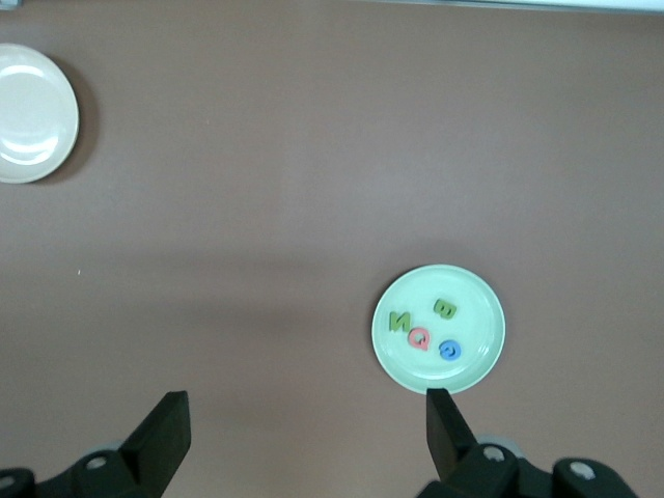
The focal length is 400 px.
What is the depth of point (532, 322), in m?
0.615
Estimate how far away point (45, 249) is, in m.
0.626
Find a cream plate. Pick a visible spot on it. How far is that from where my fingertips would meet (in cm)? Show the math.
Where the fingertips would meet: pixel (307, 396), depth ≈ 16.4 cm
Cream plate: pixel (37, 99), depth ≈ 59.5 cm
Forward = object depth − fingertip depth = 59.5 − 16.4 = 43.1 cm
Right of the fingertips ≈ -43.3 cm
Down from the fingertips ≈ -28.7 cm
Total distance = √(forward² + right² + down²) = √(43.1² + (-43.3)² + (-28.7)²) = 67.5 cm
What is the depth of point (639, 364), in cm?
61.5
